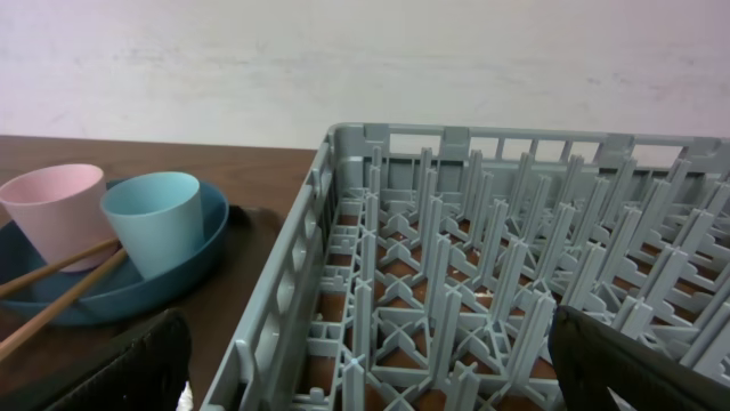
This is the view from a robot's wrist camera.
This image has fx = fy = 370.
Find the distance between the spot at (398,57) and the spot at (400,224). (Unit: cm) 26.6 cm
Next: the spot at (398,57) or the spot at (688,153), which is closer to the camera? the spot at (688,153)
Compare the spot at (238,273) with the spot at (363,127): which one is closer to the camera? the spot at (238,273)
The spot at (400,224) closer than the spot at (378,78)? yes
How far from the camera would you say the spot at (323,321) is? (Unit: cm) 30.5 cm
